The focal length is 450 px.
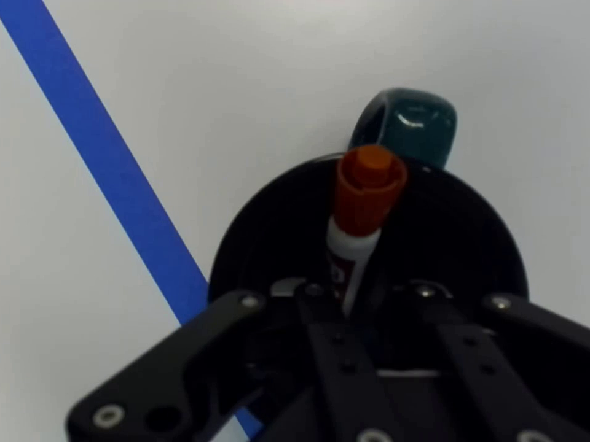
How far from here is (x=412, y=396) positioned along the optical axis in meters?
0.091

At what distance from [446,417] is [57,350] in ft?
0.716

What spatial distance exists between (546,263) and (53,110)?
0.269 meters

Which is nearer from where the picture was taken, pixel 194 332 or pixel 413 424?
pixel 413 424

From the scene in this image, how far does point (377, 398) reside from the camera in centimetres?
7.9

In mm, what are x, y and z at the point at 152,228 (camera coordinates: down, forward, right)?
(4, 233, -75)

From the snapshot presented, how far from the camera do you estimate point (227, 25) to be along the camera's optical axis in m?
0.229

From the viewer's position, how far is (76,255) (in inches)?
9.13

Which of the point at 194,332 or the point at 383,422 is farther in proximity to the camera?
the point at 194,332

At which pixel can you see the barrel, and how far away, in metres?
[352, 248], 0.141 metres

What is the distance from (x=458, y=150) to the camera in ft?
0.787

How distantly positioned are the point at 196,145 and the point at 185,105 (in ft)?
0.069

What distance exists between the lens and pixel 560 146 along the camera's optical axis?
0.796 feet

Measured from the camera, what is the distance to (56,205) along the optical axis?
229mm

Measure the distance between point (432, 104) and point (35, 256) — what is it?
8.17 inches

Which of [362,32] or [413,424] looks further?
[362,32]

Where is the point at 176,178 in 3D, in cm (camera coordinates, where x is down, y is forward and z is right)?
(-2.2, 23.2, -6.2)

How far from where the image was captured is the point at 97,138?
0.228 metres
